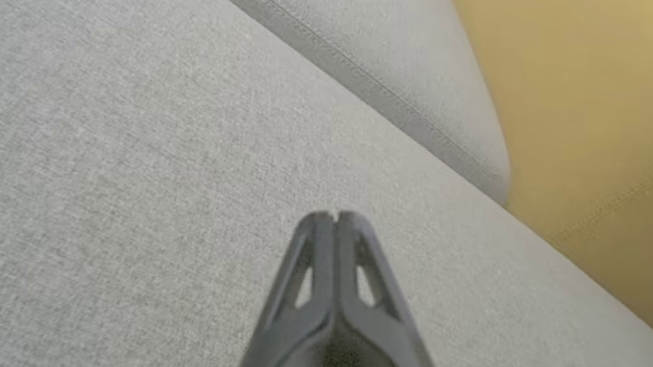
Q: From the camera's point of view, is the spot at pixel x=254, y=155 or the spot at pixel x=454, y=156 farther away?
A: The spot at pixel x=454, y=156
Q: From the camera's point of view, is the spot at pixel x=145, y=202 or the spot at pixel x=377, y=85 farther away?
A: The spot at pixel x=377, y=85
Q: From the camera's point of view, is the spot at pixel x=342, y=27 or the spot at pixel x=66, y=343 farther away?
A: The spot at pixel x=342, y=27
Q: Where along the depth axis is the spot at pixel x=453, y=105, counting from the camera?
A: ~695 mm
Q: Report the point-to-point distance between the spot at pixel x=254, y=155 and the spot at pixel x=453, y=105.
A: ~455 mm
